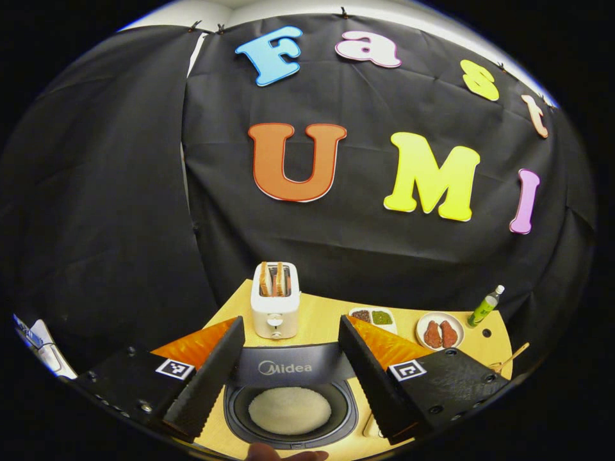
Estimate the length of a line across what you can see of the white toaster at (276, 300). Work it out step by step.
Actual size ~ 11.0 cm
Edges: (250, 300), (299, 300)
Size in pixels = 299 - 250 = 49 px
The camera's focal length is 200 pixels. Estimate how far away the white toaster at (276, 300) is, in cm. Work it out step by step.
Depth = focal length * actual size / size in pixels = 200 * 11.0 / 49 = 44.9 cm
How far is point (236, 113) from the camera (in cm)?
58.3
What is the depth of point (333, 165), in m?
0.60
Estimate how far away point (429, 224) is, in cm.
58.3
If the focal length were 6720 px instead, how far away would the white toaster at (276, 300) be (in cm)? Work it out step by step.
Depth = focal length * actual size / size in pixels = 6720 * 11.0 / 49 = 1508.6 cm
